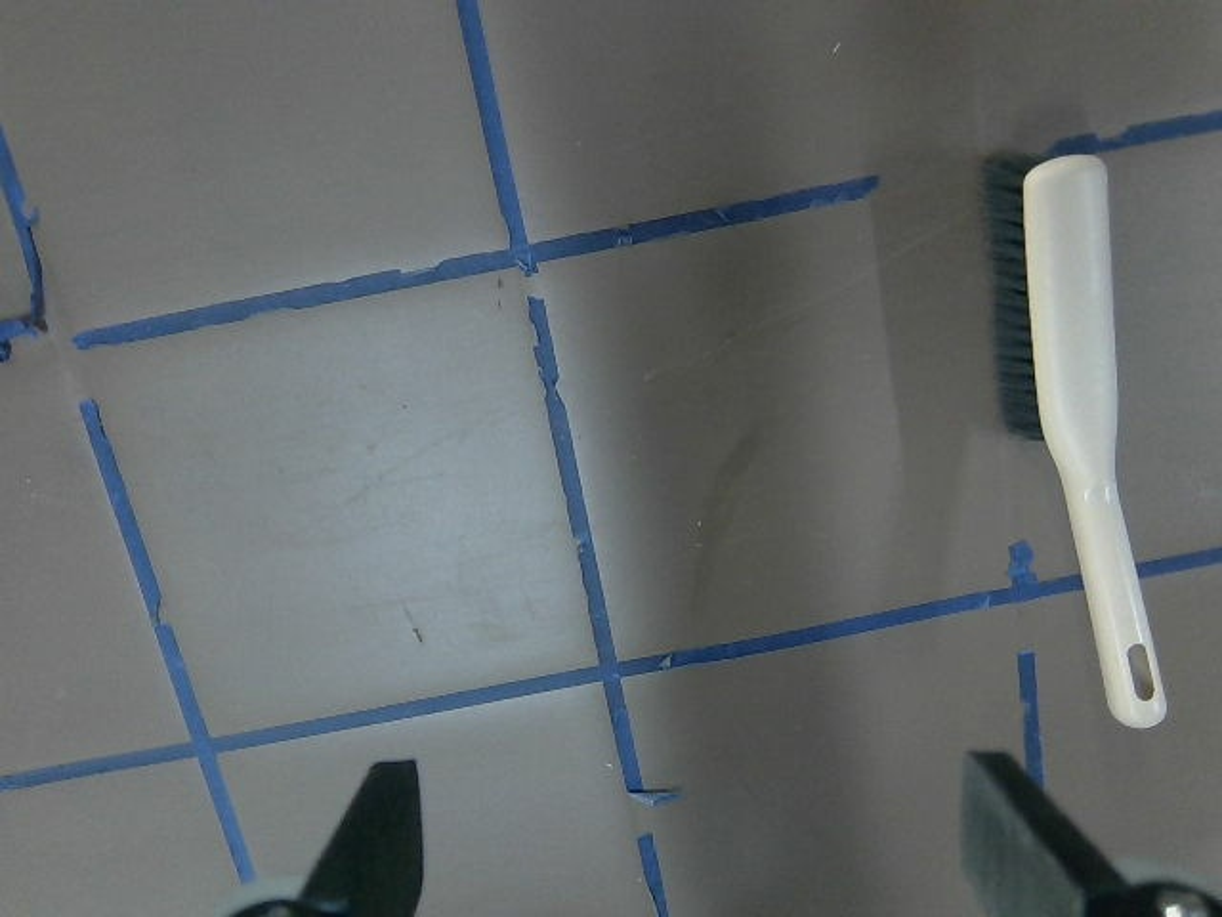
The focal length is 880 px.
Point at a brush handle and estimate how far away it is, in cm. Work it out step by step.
Location: (1062, 190)
Edges: (1057, 160), (1121, 721)
Size in the image = √((1121 - 1057)² + (721 - 160)²) = 565 px
Real size ≈ 28.0 cm
Distance from the camera = focal length · real size / size in the image = 880 · 28.0 / 565 = 43.6 cm
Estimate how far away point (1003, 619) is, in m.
0.514
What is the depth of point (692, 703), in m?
0.522
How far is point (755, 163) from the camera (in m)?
0.446
